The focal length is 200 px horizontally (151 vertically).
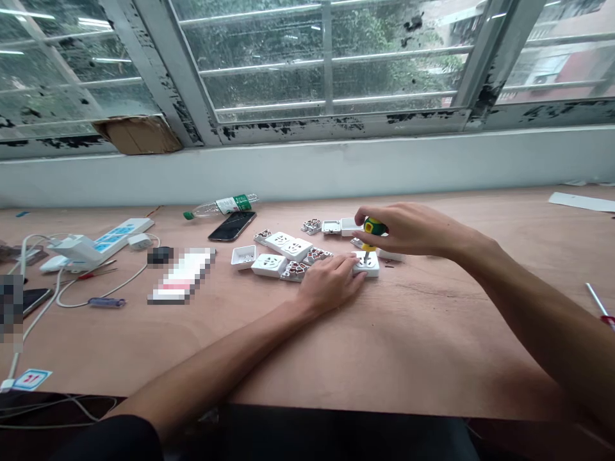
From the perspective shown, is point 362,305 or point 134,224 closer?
point 362,305

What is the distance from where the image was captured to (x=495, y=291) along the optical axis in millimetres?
191

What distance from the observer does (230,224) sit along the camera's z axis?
59.4 cm

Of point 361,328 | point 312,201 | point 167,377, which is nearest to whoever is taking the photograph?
point 167,377

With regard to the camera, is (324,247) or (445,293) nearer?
(445,293)

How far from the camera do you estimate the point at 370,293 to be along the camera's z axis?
339 millimetres

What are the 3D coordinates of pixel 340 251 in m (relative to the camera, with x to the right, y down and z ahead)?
(0.075, 0.064, 0.456)

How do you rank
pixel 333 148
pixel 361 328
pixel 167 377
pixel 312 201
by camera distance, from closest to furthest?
pixel 167 377 < pixel 361 328 < pixel 333 148 < pixel 312 201

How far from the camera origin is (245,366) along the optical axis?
24.2cm

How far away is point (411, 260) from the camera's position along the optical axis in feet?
1.294

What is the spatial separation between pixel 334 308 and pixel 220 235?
386 mm

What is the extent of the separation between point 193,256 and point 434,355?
0.489 m

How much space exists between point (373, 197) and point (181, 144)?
26.27 inches

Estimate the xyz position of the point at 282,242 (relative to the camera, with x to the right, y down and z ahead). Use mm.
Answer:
(-56, 35, 454)

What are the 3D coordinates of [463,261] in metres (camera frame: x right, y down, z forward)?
(0.155, 0.040, 0.195)

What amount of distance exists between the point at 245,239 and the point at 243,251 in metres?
0.086

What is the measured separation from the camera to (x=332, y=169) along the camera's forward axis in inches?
24.82

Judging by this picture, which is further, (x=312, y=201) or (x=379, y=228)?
(x=312, y=201)

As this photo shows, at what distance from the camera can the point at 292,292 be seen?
1.201ft

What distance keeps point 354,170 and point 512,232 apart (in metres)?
0.444

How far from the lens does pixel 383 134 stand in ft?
1.923

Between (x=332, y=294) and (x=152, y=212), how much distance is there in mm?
721

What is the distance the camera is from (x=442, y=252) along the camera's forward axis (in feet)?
0.672
